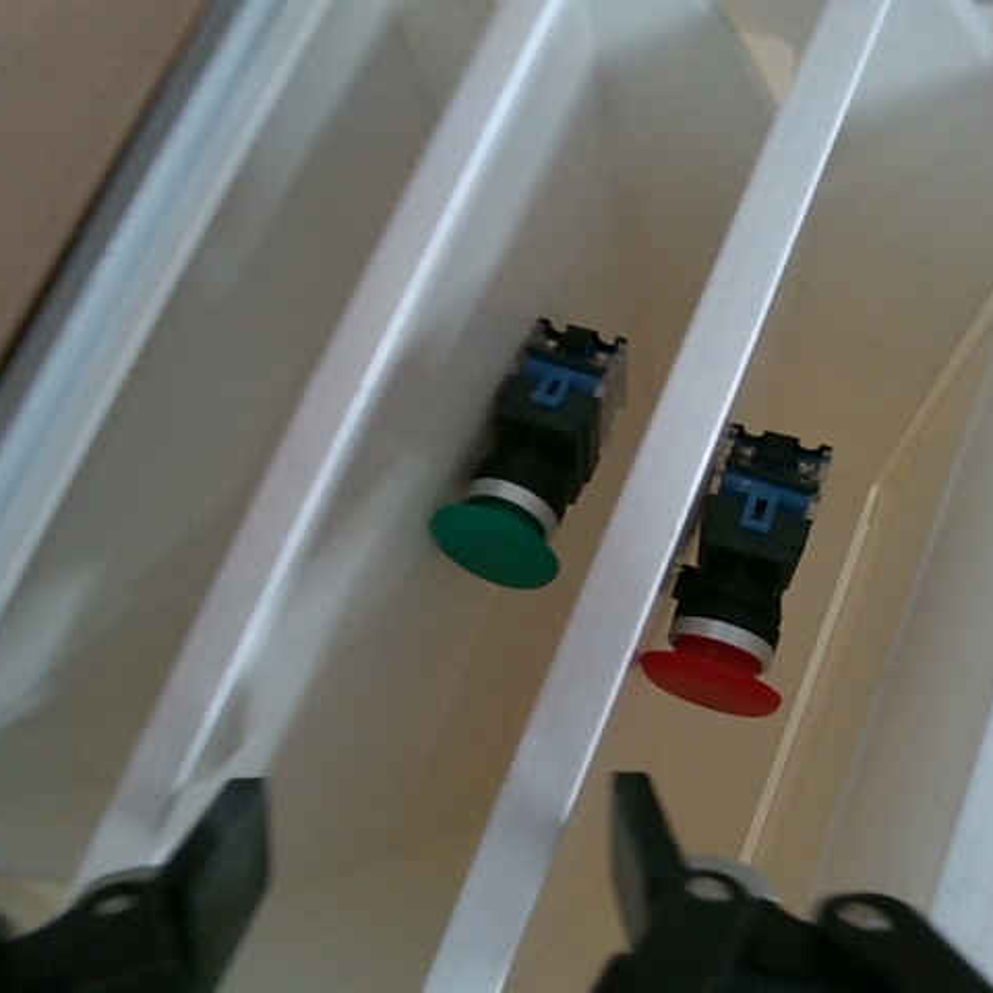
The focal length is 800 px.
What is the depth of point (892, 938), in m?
0.098
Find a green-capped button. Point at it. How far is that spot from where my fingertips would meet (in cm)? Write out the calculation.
Where the fingertips would meet: pixel (442, 808), depth ~ 16.4 cm
Green-capped button: pixel (493, 538), depth ~ 21.7 cm
Forward = object depth - fingertip depth = 21.7 - 16.4 = 5.3 cm
Right of the fingertips ~ 1.1 cm
Down from the fingertips ~ -5.3 cm
Straight-line distance = sqrt(forward**2 + right**2 + down**2) = sqrt(5.3**2 + 1.1**2 + (-5.3)**2) = 7.6 cm
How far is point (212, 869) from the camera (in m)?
0.126
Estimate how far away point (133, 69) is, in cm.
19.2
